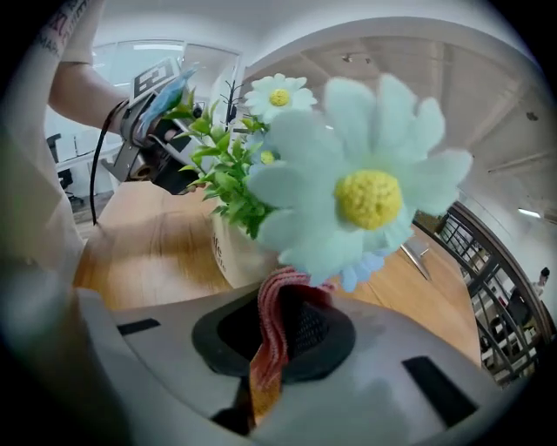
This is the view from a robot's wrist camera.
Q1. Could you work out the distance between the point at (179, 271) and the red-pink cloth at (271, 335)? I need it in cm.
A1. They're about 12.1 cm apart.

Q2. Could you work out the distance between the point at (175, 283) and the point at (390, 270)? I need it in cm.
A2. They're about 33.1 cm apart.

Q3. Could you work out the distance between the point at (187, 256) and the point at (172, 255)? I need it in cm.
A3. They're about 2.1 cm apart.

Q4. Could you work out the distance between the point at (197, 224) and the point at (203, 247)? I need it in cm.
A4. They're about 5.4 cm apart.

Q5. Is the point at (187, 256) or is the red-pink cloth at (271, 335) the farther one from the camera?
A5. That would be the point at (187, 256).

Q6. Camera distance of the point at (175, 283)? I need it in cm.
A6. About 11.3 cm.

